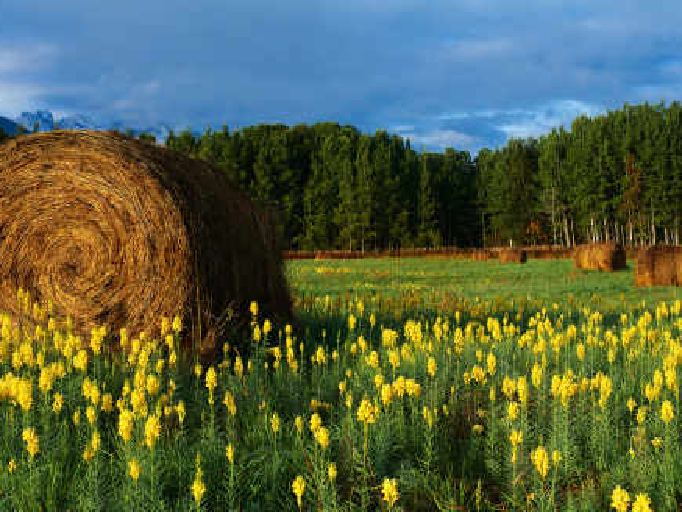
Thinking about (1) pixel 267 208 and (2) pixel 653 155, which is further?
(2) pixel 653 155

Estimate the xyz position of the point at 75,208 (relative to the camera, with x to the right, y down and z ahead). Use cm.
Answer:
(-270, -49, 793)

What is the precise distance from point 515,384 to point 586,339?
2.35m

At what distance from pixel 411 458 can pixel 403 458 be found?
58mm

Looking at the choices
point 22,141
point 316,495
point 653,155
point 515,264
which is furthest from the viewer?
point 653,155

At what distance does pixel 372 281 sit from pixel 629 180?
4757cm

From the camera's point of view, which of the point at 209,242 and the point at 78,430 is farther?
the point at 209,242

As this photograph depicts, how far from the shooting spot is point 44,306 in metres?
7.97

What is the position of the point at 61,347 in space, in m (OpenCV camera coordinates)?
(-2.30, 0.76, 6.40)

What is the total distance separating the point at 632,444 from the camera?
174 inches

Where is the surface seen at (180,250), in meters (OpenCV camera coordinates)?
(-1.51, -0.05, 7.29)

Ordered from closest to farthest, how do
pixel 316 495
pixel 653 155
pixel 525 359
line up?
pixel 316 495 < pixel 525 359 < pixel 653 155

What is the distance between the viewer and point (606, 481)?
379 centimetres

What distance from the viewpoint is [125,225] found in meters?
7.59

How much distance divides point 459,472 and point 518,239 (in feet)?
231

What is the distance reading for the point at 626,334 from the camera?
675 centimetres

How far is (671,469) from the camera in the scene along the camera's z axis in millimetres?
3677

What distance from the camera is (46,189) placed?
8.10 m

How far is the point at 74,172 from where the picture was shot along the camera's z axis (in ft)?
25.8

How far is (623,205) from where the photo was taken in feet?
209

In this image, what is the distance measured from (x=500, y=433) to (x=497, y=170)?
72.1 m

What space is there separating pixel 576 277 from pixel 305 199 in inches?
1970
